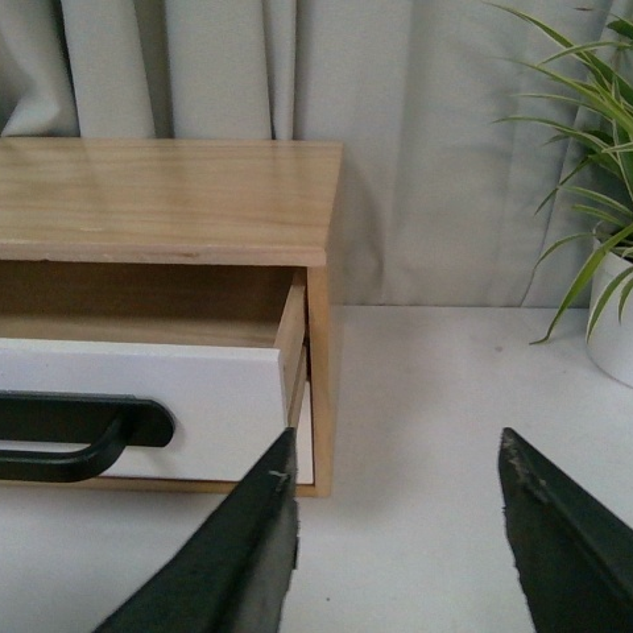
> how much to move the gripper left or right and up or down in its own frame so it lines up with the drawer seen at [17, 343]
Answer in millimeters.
left 156 mm, down 57 mm
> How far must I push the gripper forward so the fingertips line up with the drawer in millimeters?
123 mm
